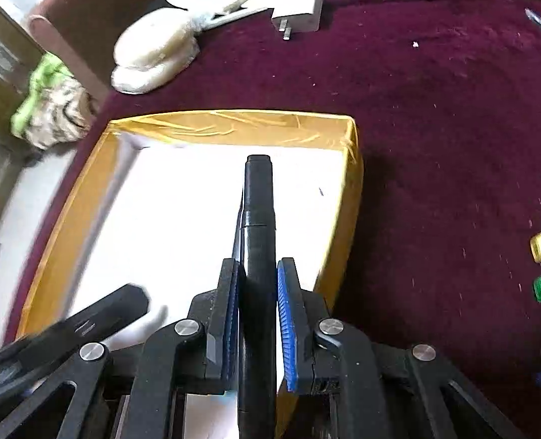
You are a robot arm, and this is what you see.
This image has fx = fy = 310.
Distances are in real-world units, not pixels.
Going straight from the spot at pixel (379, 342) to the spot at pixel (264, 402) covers 3.2 inches.
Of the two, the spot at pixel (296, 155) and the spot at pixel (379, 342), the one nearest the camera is the spot at pixel (379, 342).
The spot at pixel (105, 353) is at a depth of 2.6 inches.
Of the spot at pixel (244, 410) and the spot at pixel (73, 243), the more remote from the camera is the spot at pixel (73, 243).
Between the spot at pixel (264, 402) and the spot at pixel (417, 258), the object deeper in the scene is the spot at pixel (417, 258).
